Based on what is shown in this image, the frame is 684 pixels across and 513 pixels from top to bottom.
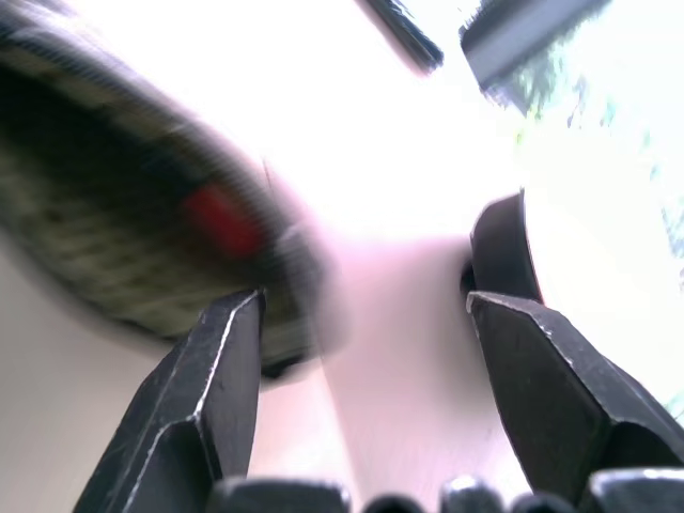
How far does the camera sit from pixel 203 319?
75mm

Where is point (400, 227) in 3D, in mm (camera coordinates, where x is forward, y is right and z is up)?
(335, 50, 23)

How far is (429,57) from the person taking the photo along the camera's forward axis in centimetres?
50.0

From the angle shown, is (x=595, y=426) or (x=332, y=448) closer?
(x=595, y=426)

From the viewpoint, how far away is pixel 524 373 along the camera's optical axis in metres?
0.077

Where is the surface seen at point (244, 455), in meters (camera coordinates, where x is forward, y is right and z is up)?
(0.072, -0.016, -0.034)

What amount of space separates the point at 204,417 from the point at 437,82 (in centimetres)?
53.9

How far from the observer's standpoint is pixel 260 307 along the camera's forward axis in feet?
0.298

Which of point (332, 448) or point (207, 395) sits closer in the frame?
point (207, 395)

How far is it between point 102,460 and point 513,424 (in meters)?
0.071

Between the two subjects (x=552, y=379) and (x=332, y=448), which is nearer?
(x=552, y=379)

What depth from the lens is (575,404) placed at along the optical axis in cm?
6.2

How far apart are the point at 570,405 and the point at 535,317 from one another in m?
0.017

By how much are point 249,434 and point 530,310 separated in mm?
57

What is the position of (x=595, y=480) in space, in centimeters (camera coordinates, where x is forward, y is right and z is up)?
(5.3, 3.3, -2.8)

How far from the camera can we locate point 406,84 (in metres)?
0.462

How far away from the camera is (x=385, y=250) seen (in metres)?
0.308

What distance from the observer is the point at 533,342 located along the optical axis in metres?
0.074

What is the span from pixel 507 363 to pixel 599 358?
2.0 cm

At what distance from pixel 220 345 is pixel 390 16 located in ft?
1.605

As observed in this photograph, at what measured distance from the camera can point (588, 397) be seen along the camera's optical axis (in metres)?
0.060
